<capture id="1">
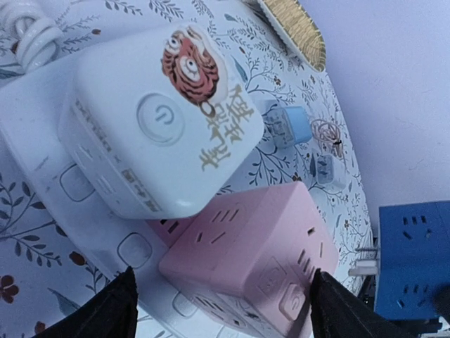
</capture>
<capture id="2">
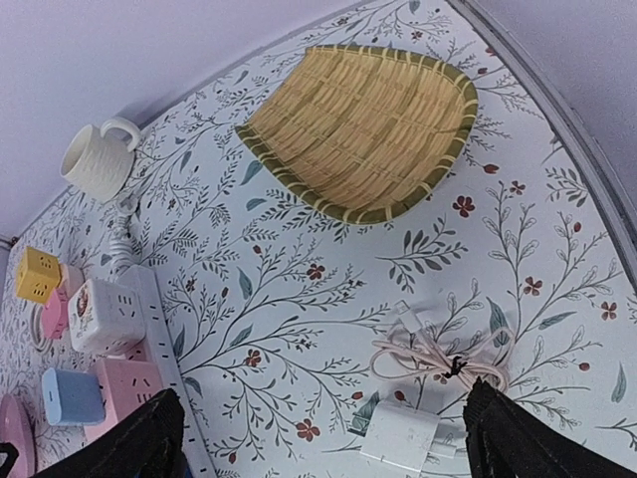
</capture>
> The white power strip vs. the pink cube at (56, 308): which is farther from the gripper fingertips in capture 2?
The pink cube
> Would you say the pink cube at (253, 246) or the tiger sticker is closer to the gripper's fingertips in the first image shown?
The pink cube
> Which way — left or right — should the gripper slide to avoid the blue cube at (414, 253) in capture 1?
Left
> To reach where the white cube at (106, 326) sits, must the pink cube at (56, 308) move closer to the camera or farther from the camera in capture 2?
Closer
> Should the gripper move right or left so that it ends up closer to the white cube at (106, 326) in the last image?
Left
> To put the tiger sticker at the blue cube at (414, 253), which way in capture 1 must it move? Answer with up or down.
Down
